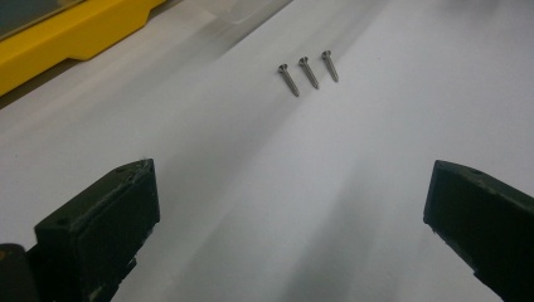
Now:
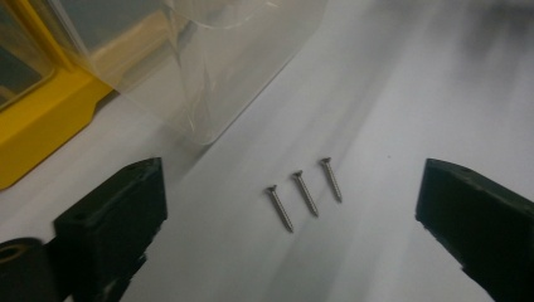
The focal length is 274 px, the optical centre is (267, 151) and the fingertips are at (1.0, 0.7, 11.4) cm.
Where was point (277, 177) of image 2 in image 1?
[288, 63]
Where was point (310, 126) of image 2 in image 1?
[316, 34]
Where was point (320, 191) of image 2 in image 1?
[321, 74]
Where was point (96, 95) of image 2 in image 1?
[151, 1]
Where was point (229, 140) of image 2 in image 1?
[256, 36]
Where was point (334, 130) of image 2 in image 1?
[335, 37]
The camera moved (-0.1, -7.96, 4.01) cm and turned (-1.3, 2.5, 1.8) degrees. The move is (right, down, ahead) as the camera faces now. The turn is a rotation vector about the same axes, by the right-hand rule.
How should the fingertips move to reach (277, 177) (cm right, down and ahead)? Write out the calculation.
In image 1: (288, 63)
Lens distortion: small
Corrected for the turn = (288, 63) rotated by (1.3, -2.5, -1.8) degrees = (273, 56)
Parallax in y = 56 - 177 = -121 px
Pixels from centre = 56 - 151 = -95 px
Depth = (focal length * move down - pixels from centre * move ahead) / parallax = (274 * (-7.96) - (-95) * 4.01) / (-121) = (-2181.04 - (-380.95)) / (-121) = -1800.09 / (-121) = 14.9 cm
Right of the camera = (x - centre x) * depth / focal length = (277 - 267) * 14.9 / 274 = 0.5 cm
Down from the camera = (y - centre y) * depth / focal length = (177 - 151) * 14.9 / 274 = 1.4 cm
From the fingertips = (right, down, depth) - fingertips = (0.5, 1.4, 14.9) - (1.0, 0.7, 11.4) = (-0.5, 0.7, 3.5) cm
Is that point where the fingertips would close? no
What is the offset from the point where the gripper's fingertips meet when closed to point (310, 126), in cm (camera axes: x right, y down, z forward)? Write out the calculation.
In image 1: (316, 34)
Lens distortion: small
Corrected for the turn = (316, 34) rotated by (1.3, -2.5, -1.8) degrees = (300, 26)
Parallax in y = 26 - 126 = -100 px
Pixels from centre = 26 - 151 = -125 px
Depth = (focal length * move down - pixels from centre * move ahead) / parallax = (274 * (-7.96) - (-125) * 4.01) / (-100) = (-2181.04 - (-501.25)) / (-100) = -1679.79 / (-100) = 16.8 cm
Right of the camera = (x - centre x) * depth / focal length = (310 - 267) * 16.8 / 274 = 2.6 cm
Down from the camera = (y - centre y) * depth / focal length = (126 - 151) * 16.8 / 274 = -1.5 cm
From the fingertips = (right, down, depth) - fingertips = (2.6, -1.5, 16.8) - (1.0, 0.7, 11.4) = (1.6, -2.2, 5.4) cm
Is that point where the fingertips would close? no
